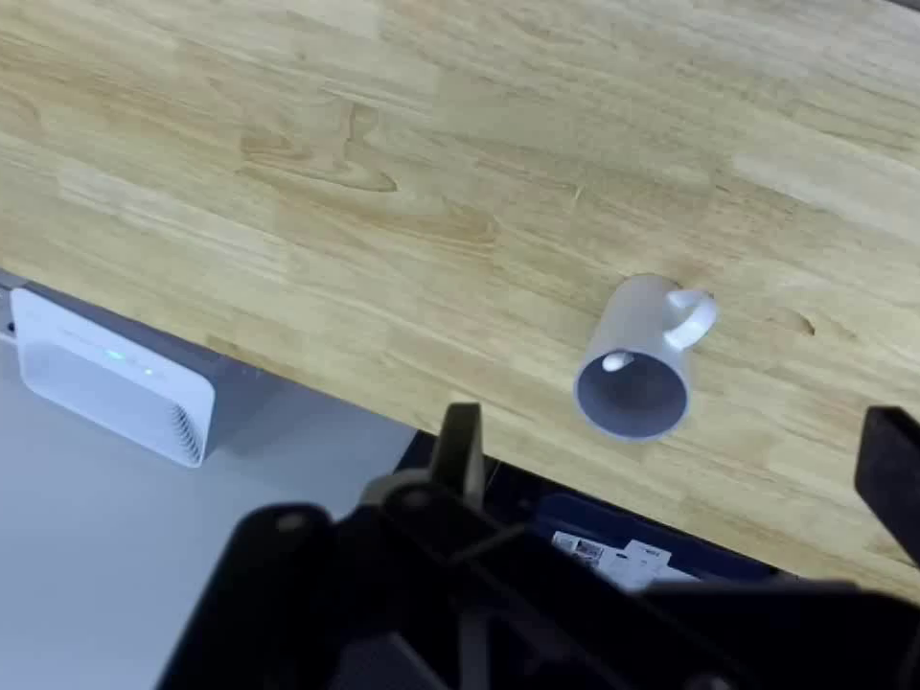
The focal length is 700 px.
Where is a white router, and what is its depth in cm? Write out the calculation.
Position in the image: (112, 374)
Endpoints: (14, 333), (210, 429)
Size in the image = sqrt((210 - 14)^2 + (429 - 333)^2) = 218 px
True size ≈ 35.9 cm
Distance = focal length * true size / size in the image = 700 * 35.9 / 218 = 115.3 cm
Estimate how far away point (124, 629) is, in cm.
107.7
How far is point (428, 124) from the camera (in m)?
0.565
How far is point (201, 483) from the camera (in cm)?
127.5
